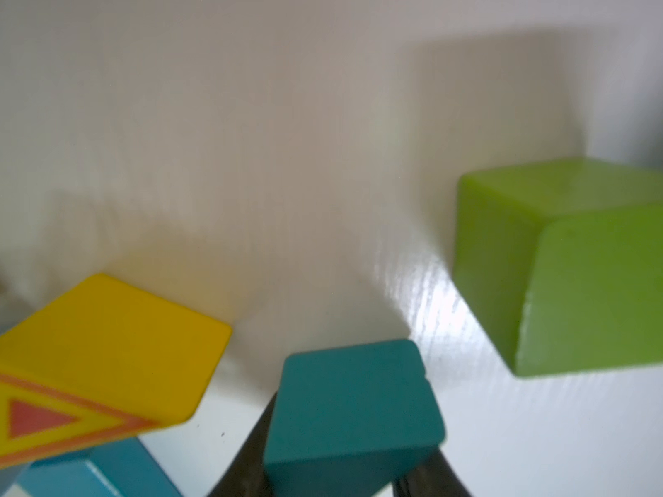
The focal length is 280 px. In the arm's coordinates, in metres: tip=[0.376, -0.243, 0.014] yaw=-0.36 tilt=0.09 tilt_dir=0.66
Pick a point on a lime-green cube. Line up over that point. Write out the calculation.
Lime-green cube: at (590, 267)
Where the gripper would land: (342, 401)
Offset right in the image ≈ 0.037 m
Offset up in the image ≈ 0.064 m
Image right, in the arm's axes = (cos(yaw), sin(yaw)) = (cos(-0.36), sin(-0.36)) = (0.936, -0.352)
Image up, in the arm's axes = (-sin(yaw), cos(yaw)) = (0.352, 0.936)
Move = offset right × image right + offset up × image up = 0.037 × (0.936, -0.352) + 0.064 × (0.352, 0.936) = (0.057, 0.047) m
Target = tip + move = (0.376, -0.243) + (0.057, 0.047) = (0.433, -0.196) m
Distance to move = √(0.057² + 0.047²) = 0.074 m
Lined up to begin with (within 0.02 m)? 0.074 ≥ 0.02, so no
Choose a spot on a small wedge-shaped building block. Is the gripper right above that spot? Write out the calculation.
Small wedge-shaped building block: at (354, 400)
Where the gripper would land: (342, 401)
Offset right in the image ≈ 0.002 m
Offset up in the image ≈ 0.023 m
Image right, in the arm's axes = (cos(yaw), sin(yaw)) = (cos(-0.36), sin(-0.36)) = (0.936, -0.352)
Image up, in the arm's axes = (-sin(yaw), cos(yaw)) = (0.352, 0.936)
Move = offset right × image right + offset up × image up = 0.002 × (0.936, -0.352) + 0.023 × (0.352, 0.936) = (0.010, 0.021) m
Target = tip + move = (0.376, -0.243) + (0.010, 0.021) = (0.386, -0.222) m
Distance to move = √(0.010² + 0.021²) = 0.023 m
Lined up (within 0.02 m)? 0.023 ≥ 0.02, so no
